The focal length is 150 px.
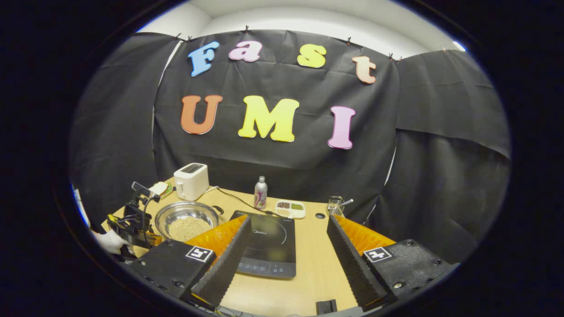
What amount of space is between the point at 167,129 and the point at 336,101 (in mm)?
1206

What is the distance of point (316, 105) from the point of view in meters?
0.86

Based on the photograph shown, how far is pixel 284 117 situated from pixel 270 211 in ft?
2.01

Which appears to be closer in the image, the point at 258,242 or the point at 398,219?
the point at 258,242

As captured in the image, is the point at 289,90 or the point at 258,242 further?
the point at 289,90

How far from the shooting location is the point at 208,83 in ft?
2.63

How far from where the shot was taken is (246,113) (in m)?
0.88

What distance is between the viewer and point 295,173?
922mm

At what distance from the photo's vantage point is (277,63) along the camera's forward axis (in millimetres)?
809

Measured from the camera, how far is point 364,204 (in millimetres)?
918

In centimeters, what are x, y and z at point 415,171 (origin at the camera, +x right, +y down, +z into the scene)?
(78.2, 8.6, 60.0)

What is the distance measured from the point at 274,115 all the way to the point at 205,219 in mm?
738

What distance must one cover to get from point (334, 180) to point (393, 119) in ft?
2.23

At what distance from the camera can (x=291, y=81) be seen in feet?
2.74

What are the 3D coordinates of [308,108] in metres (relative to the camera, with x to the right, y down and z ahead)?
(0.163, -0.354, 0.860)

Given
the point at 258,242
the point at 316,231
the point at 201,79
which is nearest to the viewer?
the point at 258,242

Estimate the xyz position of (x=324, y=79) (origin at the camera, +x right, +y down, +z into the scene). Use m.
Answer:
(0.271, -0.587, 0.814)

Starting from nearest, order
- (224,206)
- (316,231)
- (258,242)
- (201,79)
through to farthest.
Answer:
(258,242) → (316,231) → (224,206) → (201,79)

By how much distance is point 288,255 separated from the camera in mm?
379

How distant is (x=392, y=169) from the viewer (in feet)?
2.69

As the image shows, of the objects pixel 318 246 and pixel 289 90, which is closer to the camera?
pixel 318 246

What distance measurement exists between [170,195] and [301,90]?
1059 mm

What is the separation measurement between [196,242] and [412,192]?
0.97 meters
